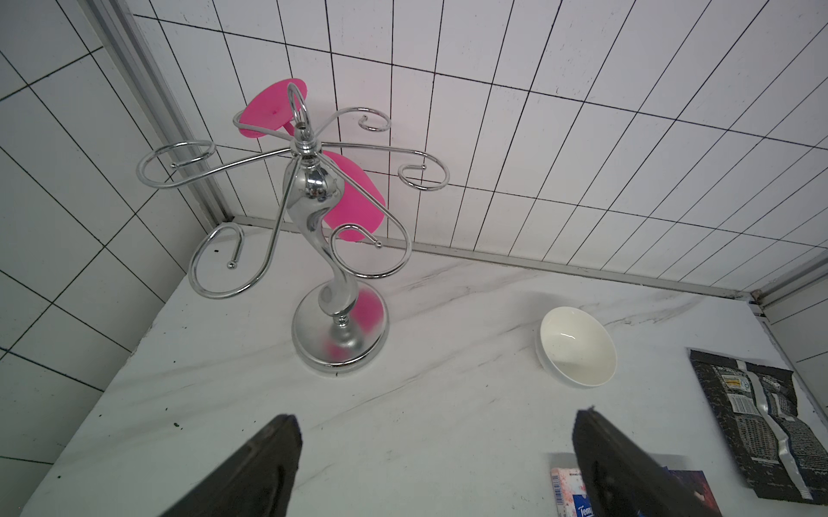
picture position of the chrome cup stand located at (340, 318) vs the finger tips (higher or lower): higher
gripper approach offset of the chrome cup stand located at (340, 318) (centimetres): 28.6
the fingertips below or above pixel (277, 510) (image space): above
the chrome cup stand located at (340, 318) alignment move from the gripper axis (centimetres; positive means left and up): (12.7, -18.0)
